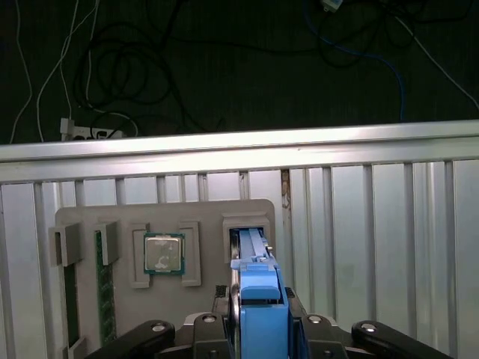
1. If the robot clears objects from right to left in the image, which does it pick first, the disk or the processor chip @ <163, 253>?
the disk
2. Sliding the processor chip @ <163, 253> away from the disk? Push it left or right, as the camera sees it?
left
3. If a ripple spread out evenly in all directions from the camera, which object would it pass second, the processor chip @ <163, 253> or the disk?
the processor chip
